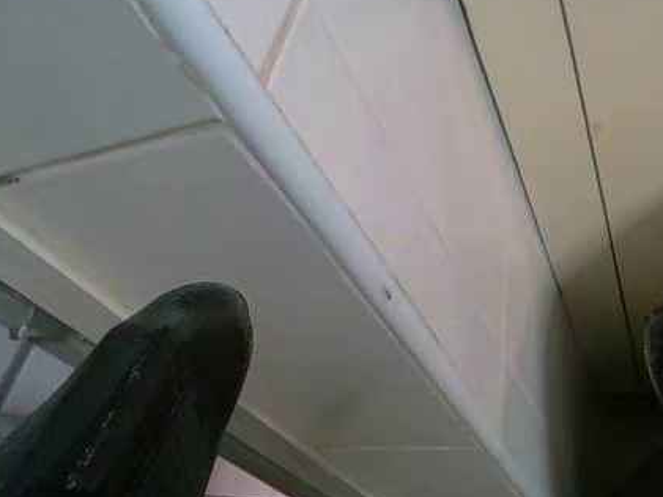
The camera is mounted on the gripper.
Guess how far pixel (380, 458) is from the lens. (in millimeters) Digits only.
460
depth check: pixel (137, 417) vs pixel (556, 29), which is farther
pixel (556, 29)
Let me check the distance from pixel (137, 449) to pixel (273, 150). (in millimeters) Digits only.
162
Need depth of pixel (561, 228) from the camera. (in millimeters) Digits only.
581
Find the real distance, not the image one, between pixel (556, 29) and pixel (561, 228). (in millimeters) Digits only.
217
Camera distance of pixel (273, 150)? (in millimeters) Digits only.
219
